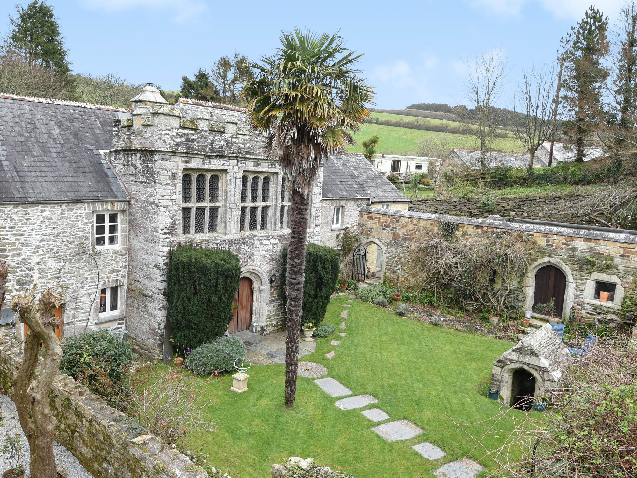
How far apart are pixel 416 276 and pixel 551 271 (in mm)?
5389

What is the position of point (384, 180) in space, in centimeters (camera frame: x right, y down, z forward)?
(363, -328, 2595)

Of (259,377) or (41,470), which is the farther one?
(259,377)

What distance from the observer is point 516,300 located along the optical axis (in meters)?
17.9

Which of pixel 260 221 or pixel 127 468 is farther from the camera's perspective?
pixel 260 221

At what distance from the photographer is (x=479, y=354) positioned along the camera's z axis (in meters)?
15.2

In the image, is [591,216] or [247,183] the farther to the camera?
[591,216]

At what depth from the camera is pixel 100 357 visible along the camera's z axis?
33.5 feet

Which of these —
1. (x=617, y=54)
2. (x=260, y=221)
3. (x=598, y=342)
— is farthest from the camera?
(x=617, y=54)

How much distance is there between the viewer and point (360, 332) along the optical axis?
17.0 meters

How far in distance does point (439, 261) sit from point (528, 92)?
23.8 metres

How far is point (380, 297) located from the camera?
65.7 feet

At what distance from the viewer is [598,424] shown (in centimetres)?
572

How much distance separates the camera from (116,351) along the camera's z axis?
10598mm

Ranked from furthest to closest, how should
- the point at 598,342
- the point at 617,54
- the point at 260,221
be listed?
the point at 617,54, the point at 260,221, the point at 598,342

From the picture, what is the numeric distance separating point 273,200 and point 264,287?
3036 millimetres

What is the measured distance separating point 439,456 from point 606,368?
4.40 m

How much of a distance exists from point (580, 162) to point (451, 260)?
2152cm

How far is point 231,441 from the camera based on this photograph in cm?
1017

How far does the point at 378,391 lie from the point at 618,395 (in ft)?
24.9

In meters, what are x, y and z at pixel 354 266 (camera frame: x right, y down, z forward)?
(1.73, 1.30, 23.02)

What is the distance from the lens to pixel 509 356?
11928mm

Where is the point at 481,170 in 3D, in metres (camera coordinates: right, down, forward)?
(12.46, -5.28, 35.92)
